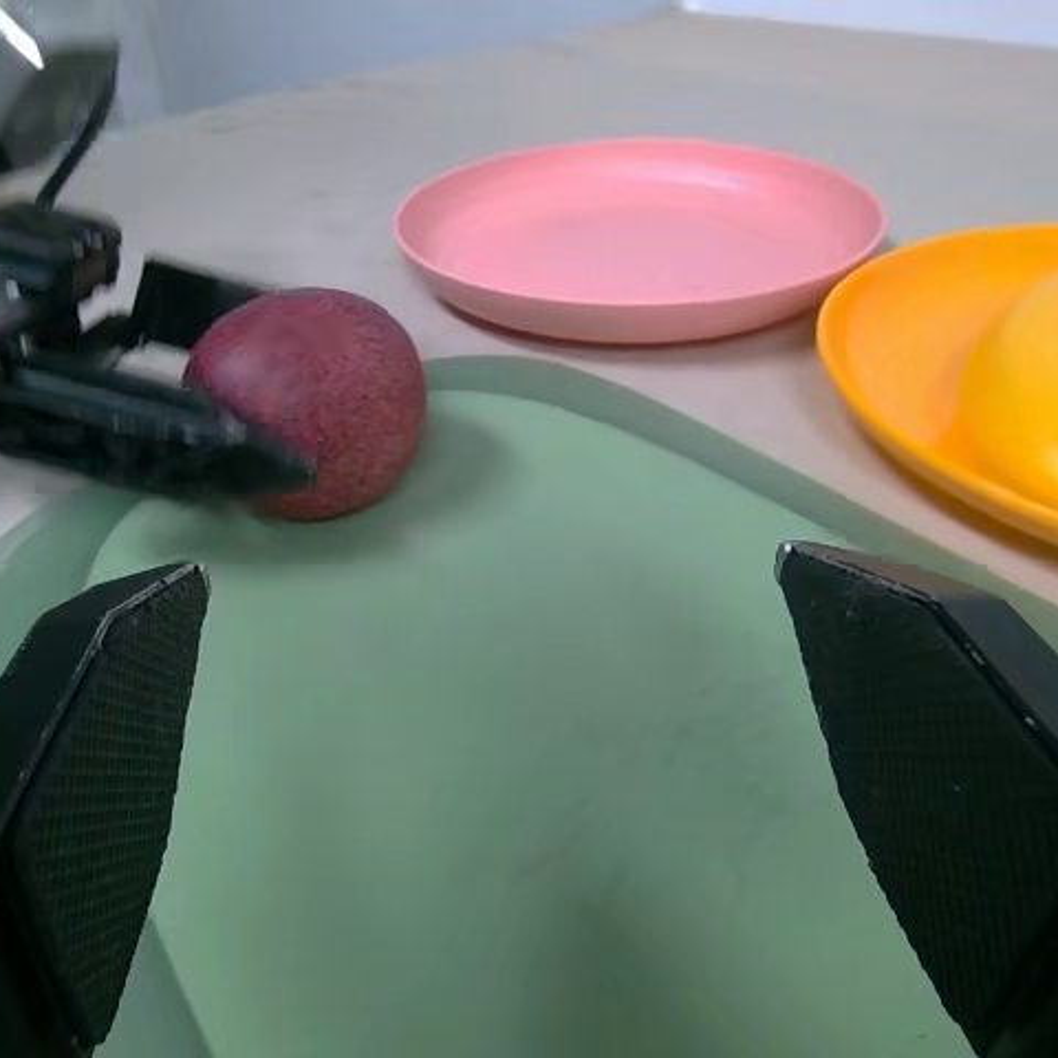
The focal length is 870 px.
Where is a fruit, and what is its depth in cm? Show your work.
Location: (314, 364)
Edges: (262, 297), (378, 500)
Size in pixels = √((378 − 262)² + (500 − 297)²) = 234 px
Physical size ≈ 5.9 cm
Distance = focal length × physical size ÷ size in pixels = 870 × 5.9 ÷ 234 = 21.9 cm
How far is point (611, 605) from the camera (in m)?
0.207
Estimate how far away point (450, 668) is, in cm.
19.5
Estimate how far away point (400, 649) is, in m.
0.201
